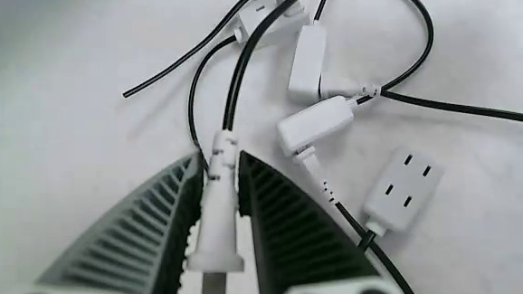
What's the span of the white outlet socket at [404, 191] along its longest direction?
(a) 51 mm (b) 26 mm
(a)
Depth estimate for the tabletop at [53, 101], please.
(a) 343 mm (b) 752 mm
(a)
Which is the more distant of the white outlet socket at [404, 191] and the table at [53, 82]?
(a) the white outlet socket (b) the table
(b)
